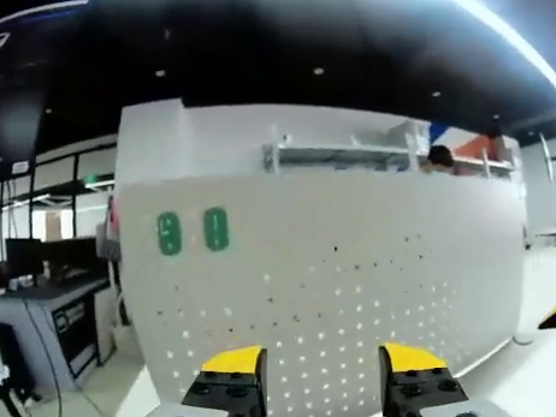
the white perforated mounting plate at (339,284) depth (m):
0.281
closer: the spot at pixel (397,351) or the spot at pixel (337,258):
spot at pixel (397,351)
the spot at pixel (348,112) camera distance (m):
3.005
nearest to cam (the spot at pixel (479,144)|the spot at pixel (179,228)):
spot at pixel (179,228)
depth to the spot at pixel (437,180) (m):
0.322
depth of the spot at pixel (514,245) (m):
0.355
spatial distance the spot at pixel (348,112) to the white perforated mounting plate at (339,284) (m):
3.130
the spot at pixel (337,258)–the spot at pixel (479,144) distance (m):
4.866
